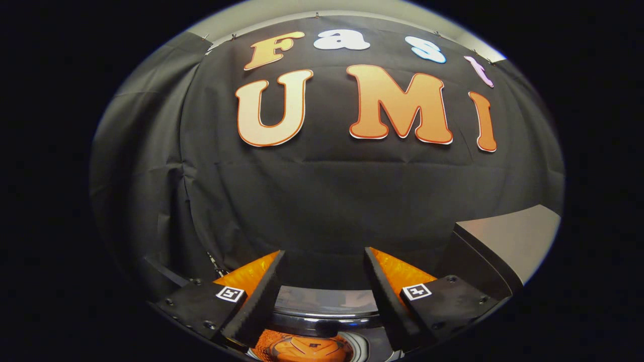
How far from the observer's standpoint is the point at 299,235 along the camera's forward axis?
596 mm

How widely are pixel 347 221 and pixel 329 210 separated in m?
0.078

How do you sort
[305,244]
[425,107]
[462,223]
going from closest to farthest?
[462,223]
[425,107]
[305,244]

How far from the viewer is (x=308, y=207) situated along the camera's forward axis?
1.845 feet

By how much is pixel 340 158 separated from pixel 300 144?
14.2 centimetres

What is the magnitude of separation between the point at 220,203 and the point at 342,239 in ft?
1.840

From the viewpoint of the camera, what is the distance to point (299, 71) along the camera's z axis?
455 mm

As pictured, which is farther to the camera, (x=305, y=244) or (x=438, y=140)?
(x=305, y=244)

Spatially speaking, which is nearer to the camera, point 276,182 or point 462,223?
point 462,223

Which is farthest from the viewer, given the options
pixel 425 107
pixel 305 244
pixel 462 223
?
pixel 305 244

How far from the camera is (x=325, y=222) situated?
1.854ft

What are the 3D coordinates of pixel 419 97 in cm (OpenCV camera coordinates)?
(31.8, -35.5, 41.9)

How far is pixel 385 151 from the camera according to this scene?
0.482 meters

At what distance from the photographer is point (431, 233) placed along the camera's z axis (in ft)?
1.703

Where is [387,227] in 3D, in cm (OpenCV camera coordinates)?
(21.2, 15.9, 53.7)

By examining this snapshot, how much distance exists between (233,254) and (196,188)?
41.5cm

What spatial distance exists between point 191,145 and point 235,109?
0.266 metres

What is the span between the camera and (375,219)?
0.537 meters

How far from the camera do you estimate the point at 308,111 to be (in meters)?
0.485

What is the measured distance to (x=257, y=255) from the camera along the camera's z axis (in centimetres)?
68.5

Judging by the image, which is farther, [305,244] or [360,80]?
[305,244]

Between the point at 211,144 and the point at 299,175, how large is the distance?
45.2cm

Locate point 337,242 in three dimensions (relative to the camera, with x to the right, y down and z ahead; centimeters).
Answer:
(3.9, 22.9, 57.5)
